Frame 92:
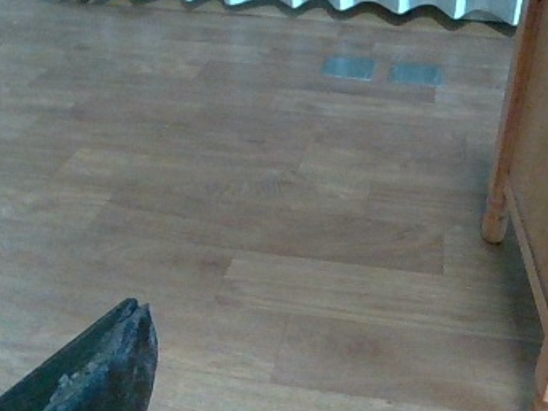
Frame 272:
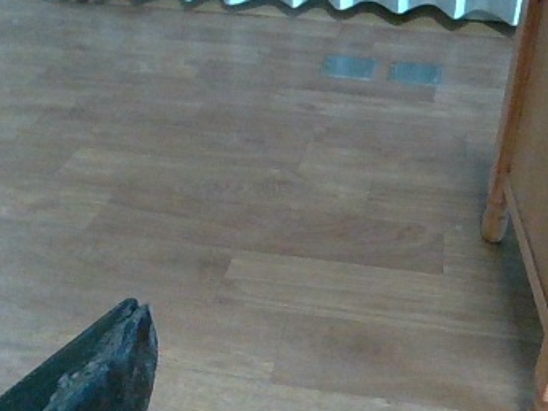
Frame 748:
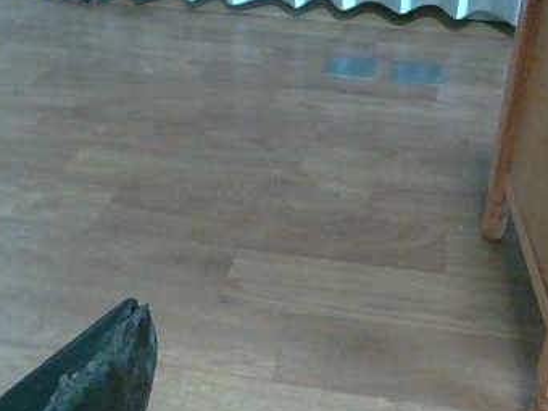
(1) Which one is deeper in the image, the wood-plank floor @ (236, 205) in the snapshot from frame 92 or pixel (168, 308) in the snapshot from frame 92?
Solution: The wood-plank floor @ (236, 205) in the snapshot from frame 92
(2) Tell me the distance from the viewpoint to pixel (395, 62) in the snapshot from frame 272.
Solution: About 160.2 cm
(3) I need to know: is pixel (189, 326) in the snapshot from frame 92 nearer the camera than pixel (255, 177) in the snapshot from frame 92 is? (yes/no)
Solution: Yes
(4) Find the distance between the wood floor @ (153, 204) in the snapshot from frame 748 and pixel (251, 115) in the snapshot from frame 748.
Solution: About 35.9 cm
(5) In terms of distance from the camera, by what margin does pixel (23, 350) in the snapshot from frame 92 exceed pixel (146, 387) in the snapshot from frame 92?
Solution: About 72.2 cm
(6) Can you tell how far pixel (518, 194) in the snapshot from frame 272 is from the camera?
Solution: About 82.0 cm
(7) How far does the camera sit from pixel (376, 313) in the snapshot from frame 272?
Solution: About 85.0 cm
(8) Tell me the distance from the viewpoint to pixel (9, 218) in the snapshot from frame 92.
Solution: About 105.9 cm
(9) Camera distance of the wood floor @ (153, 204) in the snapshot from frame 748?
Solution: About 107.9 cm
